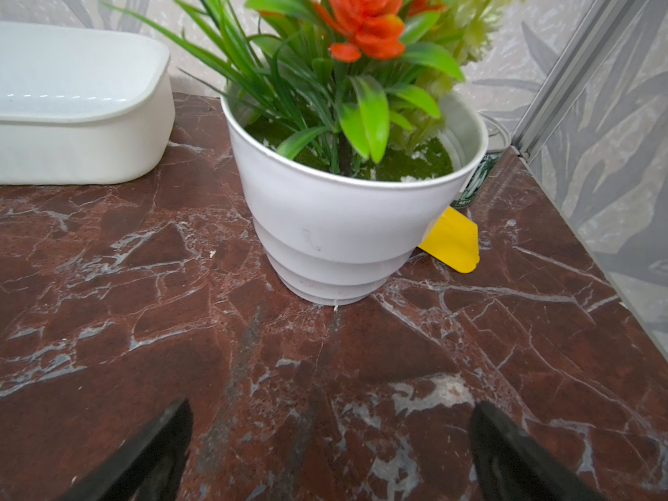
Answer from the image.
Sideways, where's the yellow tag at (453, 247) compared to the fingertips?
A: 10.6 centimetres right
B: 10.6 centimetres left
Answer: A
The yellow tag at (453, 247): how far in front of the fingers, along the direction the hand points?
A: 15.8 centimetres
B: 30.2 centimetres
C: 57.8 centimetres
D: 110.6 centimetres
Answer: A
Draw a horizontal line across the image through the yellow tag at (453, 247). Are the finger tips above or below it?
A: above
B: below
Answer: B
